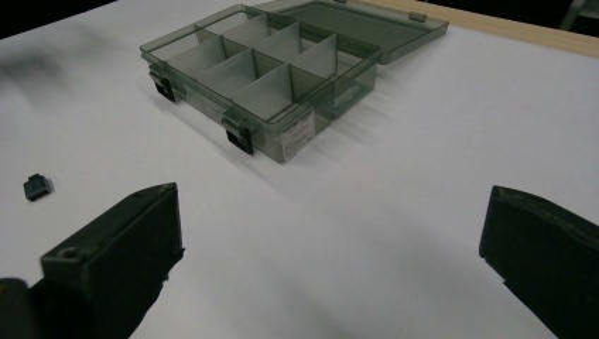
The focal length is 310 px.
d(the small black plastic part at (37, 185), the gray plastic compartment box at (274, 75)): 20.5 cm.
